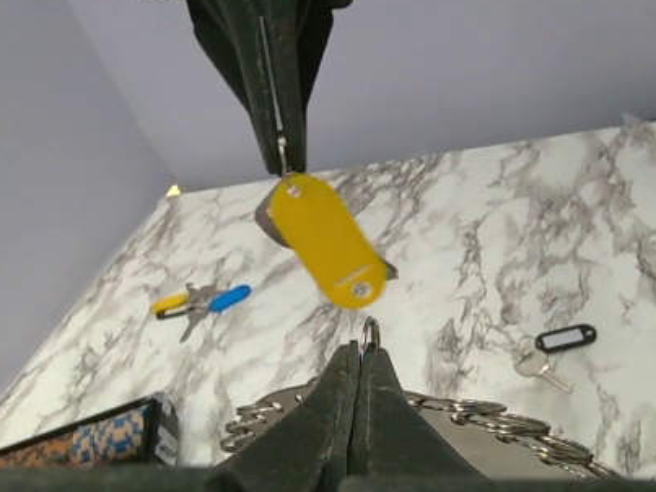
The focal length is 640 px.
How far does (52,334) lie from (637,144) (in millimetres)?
705

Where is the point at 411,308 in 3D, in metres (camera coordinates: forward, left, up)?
(0.585, -0.077, -0.058)

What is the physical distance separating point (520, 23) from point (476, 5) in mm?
54

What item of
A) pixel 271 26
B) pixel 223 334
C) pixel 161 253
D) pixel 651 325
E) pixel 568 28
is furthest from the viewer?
pixel 161 253

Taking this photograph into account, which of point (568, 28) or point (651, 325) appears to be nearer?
point (651, 325)

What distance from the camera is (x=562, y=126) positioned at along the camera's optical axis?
0.78 meters

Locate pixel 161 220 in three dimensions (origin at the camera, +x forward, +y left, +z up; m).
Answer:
(0.930, 0.232, 0.034)

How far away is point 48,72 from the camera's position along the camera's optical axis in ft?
2.76

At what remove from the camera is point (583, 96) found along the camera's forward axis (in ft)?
2.44

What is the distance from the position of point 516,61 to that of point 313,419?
72.5 cm

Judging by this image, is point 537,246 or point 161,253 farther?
point 161,253

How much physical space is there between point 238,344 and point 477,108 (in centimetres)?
41.5

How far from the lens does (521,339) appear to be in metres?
0.50

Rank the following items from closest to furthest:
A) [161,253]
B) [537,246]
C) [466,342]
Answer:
[466,342] < [537,246] < [161,253]

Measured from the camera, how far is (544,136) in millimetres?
791

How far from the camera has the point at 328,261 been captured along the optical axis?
0.20 m

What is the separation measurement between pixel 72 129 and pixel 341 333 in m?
0.49

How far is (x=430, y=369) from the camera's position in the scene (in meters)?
0.52

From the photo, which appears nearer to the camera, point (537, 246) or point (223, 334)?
point (537, 246)

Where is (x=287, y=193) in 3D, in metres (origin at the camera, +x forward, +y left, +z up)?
(0.200, 0.012, 0.016)

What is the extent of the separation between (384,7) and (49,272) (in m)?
0.52

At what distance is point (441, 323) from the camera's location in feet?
1.81

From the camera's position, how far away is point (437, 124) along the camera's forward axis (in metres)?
0.82
